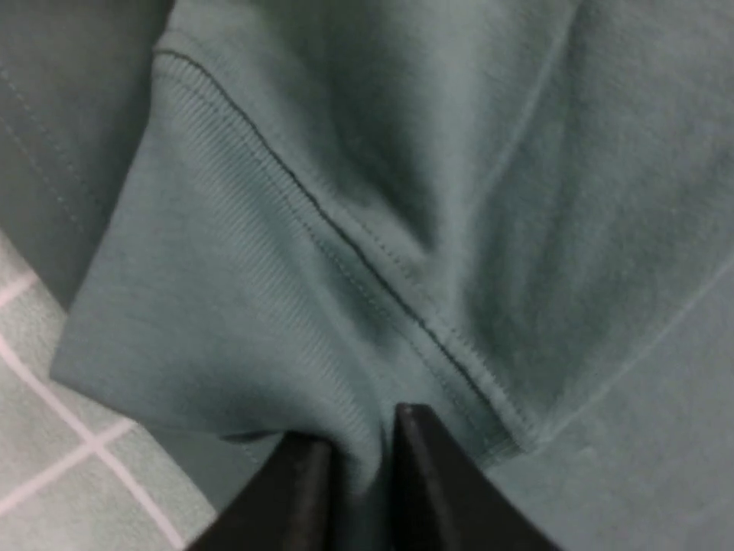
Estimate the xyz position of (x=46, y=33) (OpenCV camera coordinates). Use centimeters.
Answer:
(-6.2, -4.7, 13.3)

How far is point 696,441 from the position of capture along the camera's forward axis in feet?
0.53

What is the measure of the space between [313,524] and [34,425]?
105 millimetres

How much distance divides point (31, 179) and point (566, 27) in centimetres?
11.1

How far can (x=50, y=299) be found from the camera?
0.15 metres

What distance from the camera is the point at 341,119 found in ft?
0.44

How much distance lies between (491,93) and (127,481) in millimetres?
119

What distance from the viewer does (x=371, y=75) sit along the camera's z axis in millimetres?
131

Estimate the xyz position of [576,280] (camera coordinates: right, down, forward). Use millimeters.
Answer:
(44, 1, 146)

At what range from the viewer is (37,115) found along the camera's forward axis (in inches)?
5.40

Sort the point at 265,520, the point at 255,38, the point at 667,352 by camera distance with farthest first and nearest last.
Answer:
1. the point at 667,352
2. the point at 255,38
3. the point at 265,520

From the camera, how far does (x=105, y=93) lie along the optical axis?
0.14 meters

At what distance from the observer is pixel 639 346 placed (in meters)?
0.15

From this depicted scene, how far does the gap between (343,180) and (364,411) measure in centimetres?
5.0

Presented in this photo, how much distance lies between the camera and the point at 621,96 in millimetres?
137

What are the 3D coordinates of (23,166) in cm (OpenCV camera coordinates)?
(-7.0, -2.2, 14.0)

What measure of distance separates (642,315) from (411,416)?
6.6 centimetres

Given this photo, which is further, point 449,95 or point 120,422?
point 120,422

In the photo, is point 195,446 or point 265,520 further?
point 195,446

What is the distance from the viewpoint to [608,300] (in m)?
0.15

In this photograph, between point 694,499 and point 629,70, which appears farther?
point 694,499

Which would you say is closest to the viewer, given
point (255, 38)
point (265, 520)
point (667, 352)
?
point (265, 520)

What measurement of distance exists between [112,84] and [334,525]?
0.09 metres
